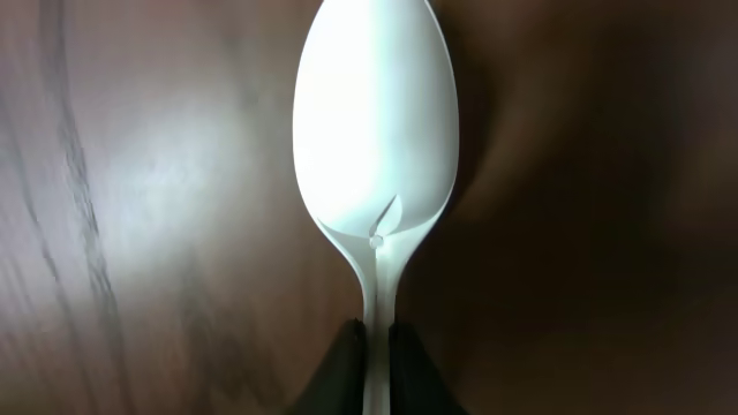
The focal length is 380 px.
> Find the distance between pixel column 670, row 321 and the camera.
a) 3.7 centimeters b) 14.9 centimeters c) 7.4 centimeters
b
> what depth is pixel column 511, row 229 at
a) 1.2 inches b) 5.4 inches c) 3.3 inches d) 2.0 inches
b
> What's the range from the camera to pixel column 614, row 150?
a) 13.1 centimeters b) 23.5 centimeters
a
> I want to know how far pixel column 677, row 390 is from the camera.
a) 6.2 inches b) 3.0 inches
a
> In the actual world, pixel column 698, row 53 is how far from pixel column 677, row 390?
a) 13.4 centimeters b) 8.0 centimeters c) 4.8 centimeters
a
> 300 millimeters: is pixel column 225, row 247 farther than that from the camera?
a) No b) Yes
a
